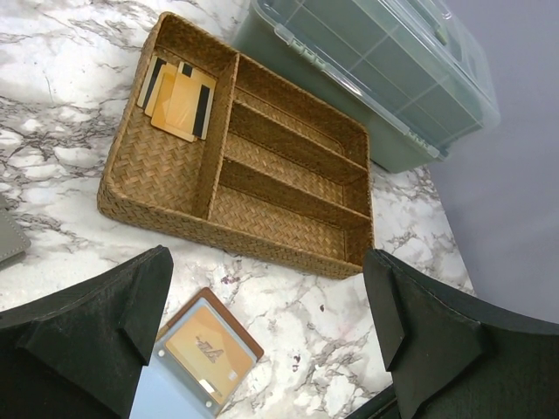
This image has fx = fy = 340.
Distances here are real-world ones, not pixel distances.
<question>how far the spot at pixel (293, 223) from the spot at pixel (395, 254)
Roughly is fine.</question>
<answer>That's roughly 233mm.</answer>
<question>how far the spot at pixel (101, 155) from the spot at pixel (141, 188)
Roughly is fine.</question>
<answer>That's roughly 52mm.</answer>
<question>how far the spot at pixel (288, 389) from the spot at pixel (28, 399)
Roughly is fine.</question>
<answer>That's roughly 381mm.</answer>
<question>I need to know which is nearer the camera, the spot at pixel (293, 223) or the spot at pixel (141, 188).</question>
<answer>I'd say the spot at pixel (141, 188).</answer>
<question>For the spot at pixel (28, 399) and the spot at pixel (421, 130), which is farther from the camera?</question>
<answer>My answer is the spot at pixel (421, 130).</answer>
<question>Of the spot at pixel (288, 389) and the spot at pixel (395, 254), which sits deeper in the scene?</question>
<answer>The spot at pixel (395, 254) is farther.</answer>
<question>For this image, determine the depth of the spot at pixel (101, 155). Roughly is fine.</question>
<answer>It's roughly 362mm from the lens.</answer>
